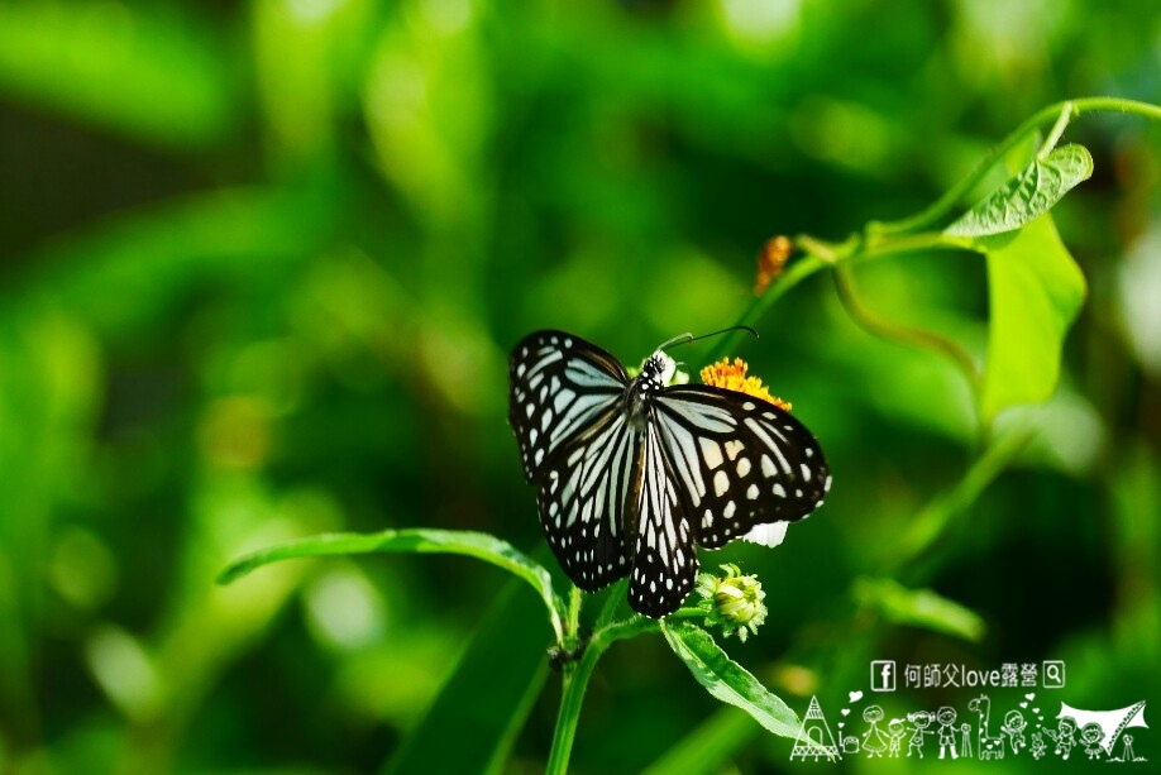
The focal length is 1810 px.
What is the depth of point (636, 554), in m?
0.370
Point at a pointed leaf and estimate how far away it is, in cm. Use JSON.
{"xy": [410, 544], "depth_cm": 39.5}
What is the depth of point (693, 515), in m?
0.374
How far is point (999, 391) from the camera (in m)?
0.476
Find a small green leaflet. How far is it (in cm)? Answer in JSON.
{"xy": [1028, 315], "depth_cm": 43.6}
